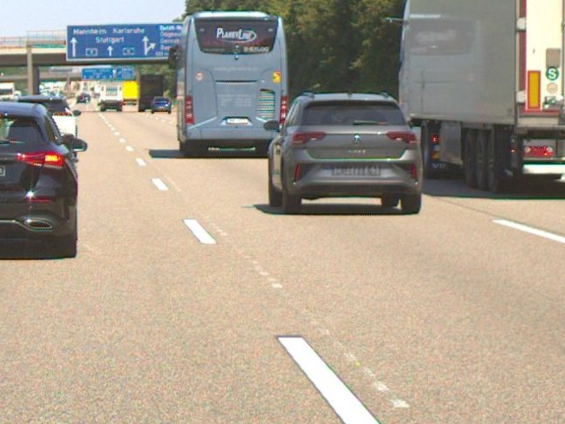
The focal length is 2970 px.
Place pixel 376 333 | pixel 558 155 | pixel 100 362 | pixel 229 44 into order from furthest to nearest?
pixel 229 44, pixel 558 155, pixel 376 333, pixel 100 362

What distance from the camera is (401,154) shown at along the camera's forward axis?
119ft

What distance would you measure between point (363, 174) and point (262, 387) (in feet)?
67.3

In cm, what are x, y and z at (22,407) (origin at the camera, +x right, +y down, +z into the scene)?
(-128, 96, 1464)

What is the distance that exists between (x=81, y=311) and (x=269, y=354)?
136 inches

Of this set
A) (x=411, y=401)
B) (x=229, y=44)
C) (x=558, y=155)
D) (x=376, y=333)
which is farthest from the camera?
(x=229, y=44)

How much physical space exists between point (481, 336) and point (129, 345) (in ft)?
8.16

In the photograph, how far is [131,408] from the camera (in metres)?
14.6

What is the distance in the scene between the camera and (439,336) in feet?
63.6

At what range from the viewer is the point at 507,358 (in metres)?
17.9

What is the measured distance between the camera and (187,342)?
737 inches

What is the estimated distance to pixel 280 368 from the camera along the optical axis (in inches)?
668

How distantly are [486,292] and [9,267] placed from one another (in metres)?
5.17

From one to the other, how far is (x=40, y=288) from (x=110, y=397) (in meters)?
9.03

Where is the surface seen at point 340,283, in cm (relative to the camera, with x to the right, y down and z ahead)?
(48, 59, 2476)

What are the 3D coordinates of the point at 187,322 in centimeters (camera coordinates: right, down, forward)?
(-64, 75, 2008)

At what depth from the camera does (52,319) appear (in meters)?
20.5

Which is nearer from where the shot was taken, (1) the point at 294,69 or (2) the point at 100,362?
(2) the point at 100,362

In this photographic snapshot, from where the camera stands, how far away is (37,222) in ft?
82.6

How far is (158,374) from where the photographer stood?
16.6m

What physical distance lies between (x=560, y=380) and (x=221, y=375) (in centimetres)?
187

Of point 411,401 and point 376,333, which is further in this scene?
point 376,333

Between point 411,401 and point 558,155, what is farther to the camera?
point 558,155
